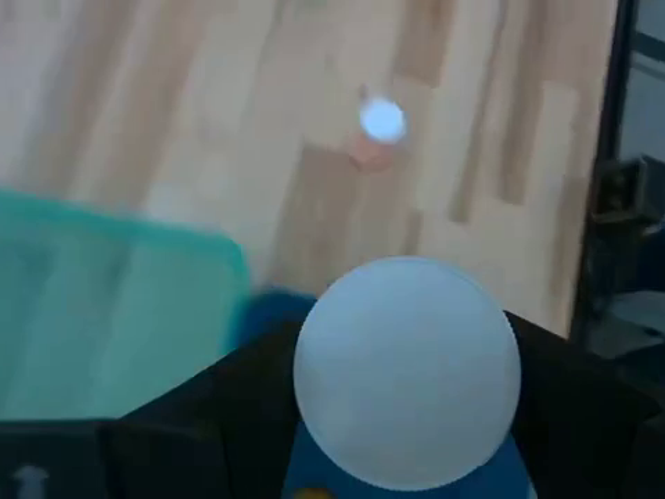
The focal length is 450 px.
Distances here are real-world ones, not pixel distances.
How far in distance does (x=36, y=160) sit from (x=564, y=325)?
0.398 meters

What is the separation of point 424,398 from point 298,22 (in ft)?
1.051

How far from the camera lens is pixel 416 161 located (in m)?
0.342

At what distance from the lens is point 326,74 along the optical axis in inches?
13.30

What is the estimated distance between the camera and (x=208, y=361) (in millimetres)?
303

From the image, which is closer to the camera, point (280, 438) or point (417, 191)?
point (280, 438)

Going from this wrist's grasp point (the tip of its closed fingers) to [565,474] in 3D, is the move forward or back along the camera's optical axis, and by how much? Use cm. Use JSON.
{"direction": "back", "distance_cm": 3.8}

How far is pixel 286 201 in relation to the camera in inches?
12.72

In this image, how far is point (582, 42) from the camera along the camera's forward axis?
0.379 meters

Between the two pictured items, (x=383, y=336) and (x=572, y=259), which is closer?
(x=383, y=336)

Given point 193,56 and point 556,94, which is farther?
point 556,94

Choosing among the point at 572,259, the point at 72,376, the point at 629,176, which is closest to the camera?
the point at 72,376

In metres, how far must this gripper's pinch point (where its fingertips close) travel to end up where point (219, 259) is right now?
0.223

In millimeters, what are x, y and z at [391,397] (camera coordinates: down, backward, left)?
(31, -94, -13)

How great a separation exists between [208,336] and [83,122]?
166mm

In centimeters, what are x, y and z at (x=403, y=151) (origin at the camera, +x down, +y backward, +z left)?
(-7.4, -34.1, -5.5)

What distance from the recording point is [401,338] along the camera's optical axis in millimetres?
96

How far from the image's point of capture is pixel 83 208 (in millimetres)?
302

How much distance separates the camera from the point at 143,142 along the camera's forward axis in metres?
0.312

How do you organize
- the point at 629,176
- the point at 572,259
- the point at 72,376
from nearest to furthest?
1. the point at 72,376
2. the point at 629,176
3. the point at 572,259

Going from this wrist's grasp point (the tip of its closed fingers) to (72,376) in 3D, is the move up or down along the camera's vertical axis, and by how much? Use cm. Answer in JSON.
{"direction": "down", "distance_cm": 6.0}

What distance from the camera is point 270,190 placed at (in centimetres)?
32.2

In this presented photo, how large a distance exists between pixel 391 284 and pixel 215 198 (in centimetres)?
23.9

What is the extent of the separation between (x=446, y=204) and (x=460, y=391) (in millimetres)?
265

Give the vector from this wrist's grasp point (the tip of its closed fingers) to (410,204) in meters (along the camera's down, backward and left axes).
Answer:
(-0.054, -0.229, -0.044)

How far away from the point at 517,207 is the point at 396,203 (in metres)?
0.100

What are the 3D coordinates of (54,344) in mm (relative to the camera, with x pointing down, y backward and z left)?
(60, -289, 175)
